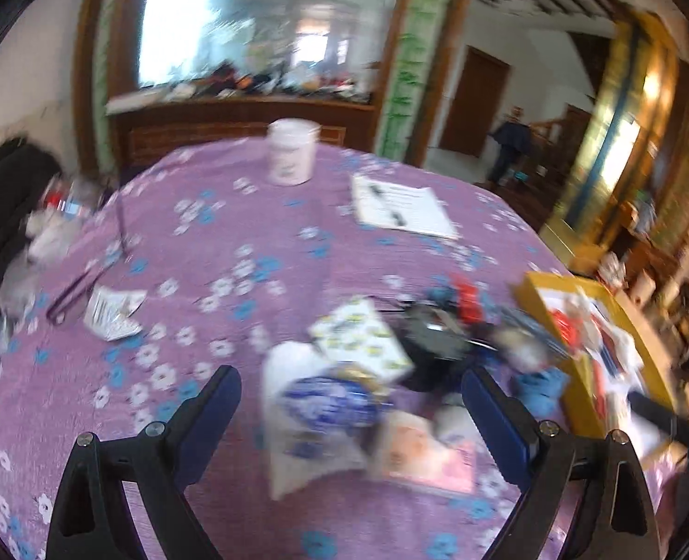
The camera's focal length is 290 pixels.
How far back from the lens is pixel x=148, y=363 (millimeters)? A rough figure will do.
201 mm.
Estimate depth: the white jar. Answer in millimeters. A rough figure will do.
457 mm.
How much is the distance from the pink packet at x=427, y=455 to pixel x=129, y=373 (millimeters)? A rough figure will do.
247 mm.
Range to the purple flowered tablecloth at x=204, y=234 (millimeters)? A rough figure will do.
349 mm.
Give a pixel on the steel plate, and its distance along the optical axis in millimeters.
I can't see the steel plate here.
